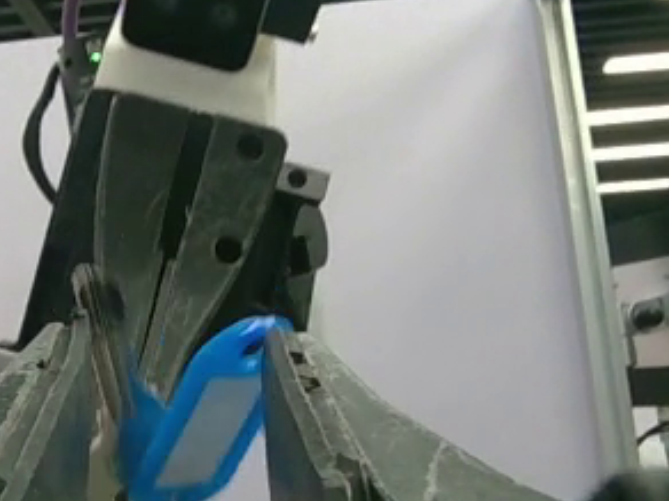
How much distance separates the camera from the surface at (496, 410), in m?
About 0.865 m
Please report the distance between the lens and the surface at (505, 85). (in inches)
About 36.6 in
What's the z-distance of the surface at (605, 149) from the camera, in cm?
About 511.6 cm
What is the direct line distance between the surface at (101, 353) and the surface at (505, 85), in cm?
About 78.3 cm
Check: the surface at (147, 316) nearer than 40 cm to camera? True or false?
True
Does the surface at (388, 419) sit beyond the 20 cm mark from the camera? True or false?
False
